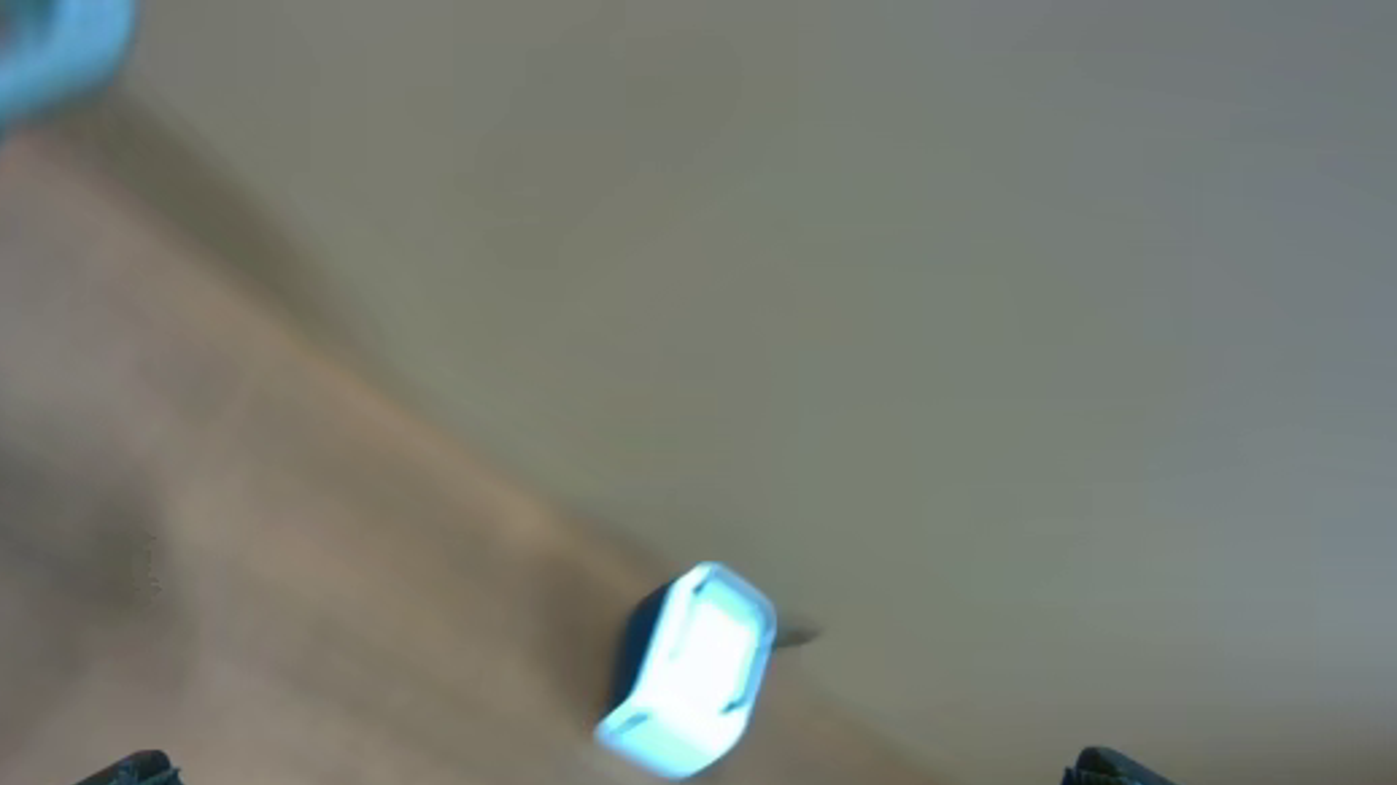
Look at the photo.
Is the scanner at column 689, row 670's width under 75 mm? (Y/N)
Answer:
N.
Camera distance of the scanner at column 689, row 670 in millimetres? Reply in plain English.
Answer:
Estimated at 607 mm.
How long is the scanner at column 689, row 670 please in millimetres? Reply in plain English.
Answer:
About 155 mm, I think.
